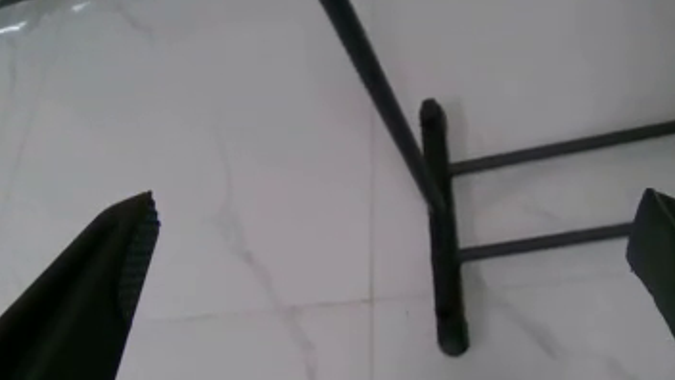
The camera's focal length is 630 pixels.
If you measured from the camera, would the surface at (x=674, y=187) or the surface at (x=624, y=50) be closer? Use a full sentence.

Measured from the camera, the closer of the surface at (x=674, y=187) and the surface at (x=624, y=50) is the surface at (x=674, y=187).

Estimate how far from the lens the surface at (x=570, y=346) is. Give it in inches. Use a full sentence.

From where the picture was taken, the surface at (x=570, y=346) is about 30.6 inches away.

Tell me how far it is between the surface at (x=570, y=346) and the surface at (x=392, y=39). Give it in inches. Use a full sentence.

A straight line from the surface at (x=570, y=346) to the surface at (x=392, y=39) would be 24.3 inches long.

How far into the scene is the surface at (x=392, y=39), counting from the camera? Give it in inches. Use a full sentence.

The camera sees the surface at (x=392, y=39) at a depth of 44.6 inches.

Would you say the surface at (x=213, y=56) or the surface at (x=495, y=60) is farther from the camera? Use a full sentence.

Of the surface at (x=213, y=56) and the surface at (x=495, y=60), the camera is farther from the surface at (x=213, y=56).

